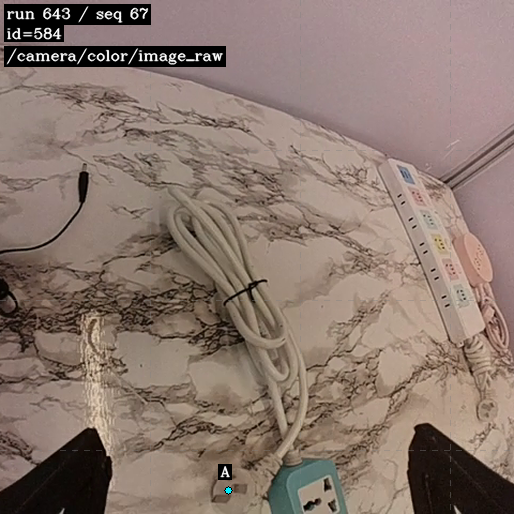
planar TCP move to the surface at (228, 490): left by 0.8 inches; down by 6.3 inches
